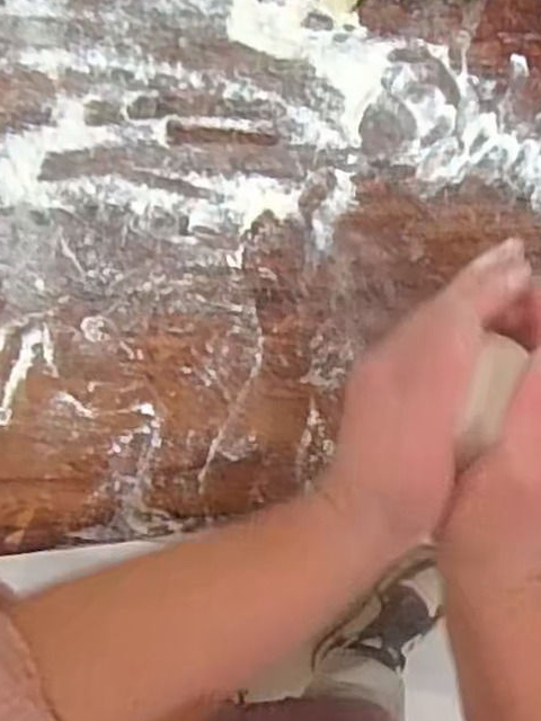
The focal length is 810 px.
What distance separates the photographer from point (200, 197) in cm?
41.3

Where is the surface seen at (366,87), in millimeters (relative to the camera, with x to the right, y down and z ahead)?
(51, -141, 414)

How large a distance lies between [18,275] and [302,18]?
0.620 feet

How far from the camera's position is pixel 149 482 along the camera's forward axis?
405mm

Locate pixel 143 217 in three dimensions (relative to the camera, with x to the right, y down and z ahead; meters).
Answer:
(-0.058, -0.070, 0.412)

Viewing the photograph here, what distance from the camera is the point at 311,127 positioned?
0.415 meters

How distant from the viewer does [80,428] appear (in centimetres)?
40.7

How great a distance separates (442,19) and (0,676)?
0.357 meters

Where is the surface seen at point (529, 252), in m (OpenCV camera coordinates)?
(0.136, -0.057, 0.408)

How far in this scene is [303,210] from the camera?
1.350ft

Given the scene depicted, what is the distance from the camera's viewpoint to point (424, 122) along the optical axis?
1.355 feet

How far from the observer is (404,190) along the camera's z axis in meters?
0.411

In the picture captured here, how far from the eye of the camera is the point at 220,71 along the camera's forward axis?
0.417m

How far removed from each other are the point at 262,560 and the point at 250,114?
22.0 centimetres

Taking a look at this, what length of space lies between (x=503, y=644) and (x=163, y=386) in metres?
0.199

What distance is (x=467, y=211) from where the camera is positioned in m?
0.409

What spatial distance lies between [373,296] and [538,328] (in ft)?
0.295
